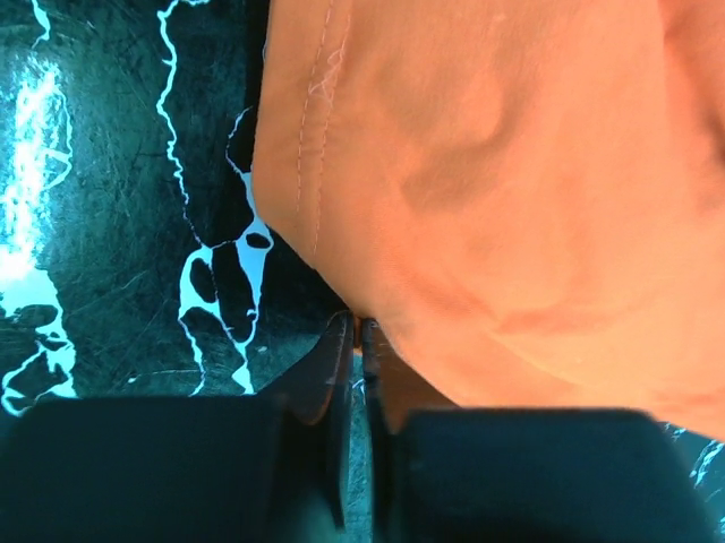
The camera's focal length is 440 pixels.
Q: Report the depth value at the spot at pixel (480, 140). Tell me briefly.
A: Roughly 12.9 centimetres.
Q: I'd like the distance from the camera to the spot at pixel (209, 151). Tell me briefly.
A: Looks like 11.7 centimetres.
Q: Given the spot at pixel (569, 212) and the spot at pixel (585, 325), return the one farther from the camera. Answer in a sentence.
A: The spot at pixel (585, 325) is the more distant one.
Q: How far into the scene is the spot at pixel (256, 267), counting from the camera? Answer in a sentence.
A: It's roughly 13.4 centimetres from the lens.
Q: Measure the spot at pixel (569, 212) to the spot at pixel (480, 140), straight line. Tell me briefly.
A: Best guess: 4.2 centimetres.
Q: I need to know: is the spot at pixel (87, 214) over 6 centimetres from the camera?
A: Yes
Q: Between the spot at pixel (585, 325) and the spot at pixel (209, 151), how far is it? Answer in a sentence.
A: The distance is about 14.6 centimetres.
